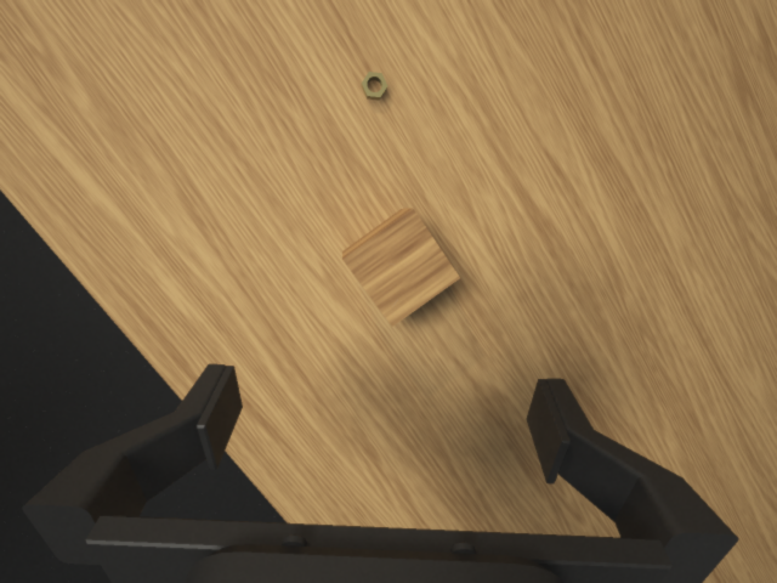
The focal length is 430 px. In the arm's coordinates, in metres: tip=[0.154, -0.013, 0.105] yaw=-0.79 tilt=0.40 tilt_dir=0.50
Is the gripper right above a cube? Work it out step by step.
Cube: at (400, 265)
Going straight down, the gripper lands at: (364, 303)
Error right in the picture ≈ 0.016 m
Error up in the picture ≈ 0.030 m
Picture right, in the arm's axes = (cos(yaw), sin(yaw)) = (cos(-0.79), sin(-0.79)) = (0.704, -0.710)
Picture up, in the arm's axes = (-sin(yaw), cos(yaw)) = (0.710, 0.704)
Move = error right × picture right + error up × picture up = 0.016 × (0.704, -0.710) + 0.030 × (0.710, 0.704) = (0.033, 0.010) m
New position = tip + move = (0.154, -0.013) + (0.033, 0.010) = (0.187, -0.003) m
Length of the move = √(0.033² + 0.010²) = 0.034 m
Lined up (within 0.02 m)? 0.034 ≥ 0.02, so no
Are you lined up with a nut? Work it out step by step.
Nut: at (376, 78)
Going straight down, the gripper lands at: (364, 303)
Error right in the picture ≈ 0.003 m
Error up in the picture ≈ 0.132 m
Picture right, in the arm's axes = (cos(yaw), sin(yaw)) = (cos(-0.79), sin(-0.79)) = (0.704, -0.710)
Picture up, in the arm's axes = (-sin(yaw), cos(yaw)) = (0.710, 0.704)
Move = error right × picture right + error up × picture up = 0.003 × (0.704, -0.710) + 0.132 × (0.710, 0.704) = (0.096, 0.091) m
New position = tip + move = (0.154, -0.013) + (0.096, 0.091) = (0.250, 0.078) m
Length of the move = √(0.096² + 0.091²) = 0.132 m
Lined up (within 0.02 m)? 0.132 ≥ 0.02, so no
